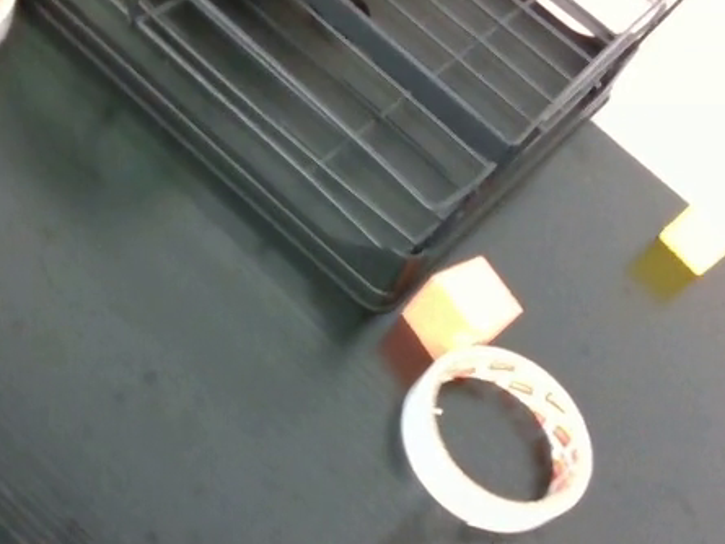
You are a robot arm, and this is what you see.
**Could you tell me the width of the yellow cube at (693, 241) (centimeters)? Roughly is fine. Use a full sentence.**
To fit around the yellow cube at (693, 241), the fingers should spread 4 cm.

**Please determine how far apart the orange cube at (456, 308) and the yellow cube at (693, 241) are. [centimeters] Roughly is fine. Use a full sentence.**
The distance from the orange cube at (456, 308) to the yellow cube at (693, 241) is 22 cm.

**Where along the depth axis is the orange cube at (456, 308), counting from the camera (centimeters)? Roughly is fine. Use a full sentence.**
The z-distance from the camera to the orange cube at (456, 308) is 50 cm.

**Could you estimate how far the yellow cube at (693, 241) is from the camera (centimeters)? Roughly is fine. Use a full sentence.**
In this image, the depth of the yellow cube at (693, 241) is roughly 63 cm.

